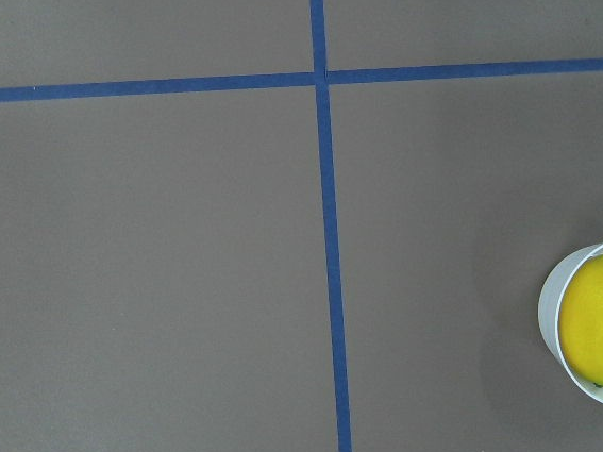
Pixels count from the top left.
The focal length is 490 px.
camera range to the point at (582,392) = 383 millimetres.
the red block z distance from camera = Red block not visible.
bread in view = No.
